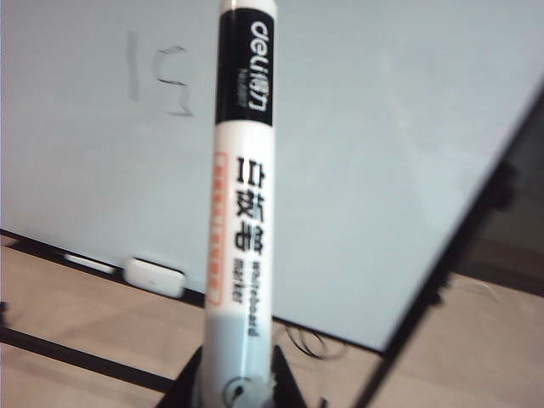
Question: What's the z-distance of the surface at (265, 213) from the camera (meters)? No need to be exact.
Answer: ~0.09 m

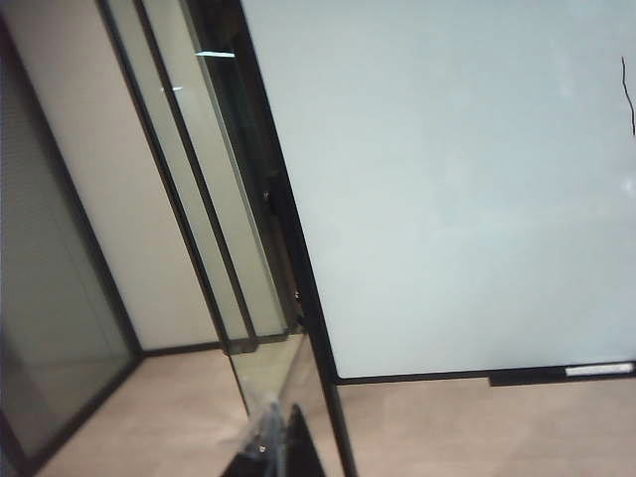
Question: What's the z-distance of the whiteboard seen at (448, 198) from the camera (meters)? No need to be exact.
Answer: ~0.77 m

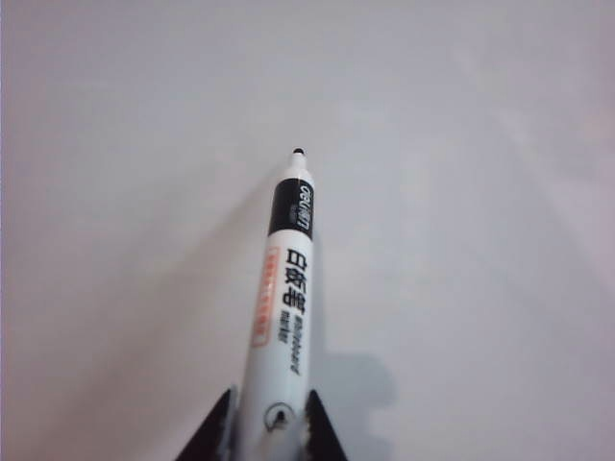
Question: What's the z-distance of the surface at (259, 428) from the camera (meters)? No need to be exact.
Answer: ~0.09 m

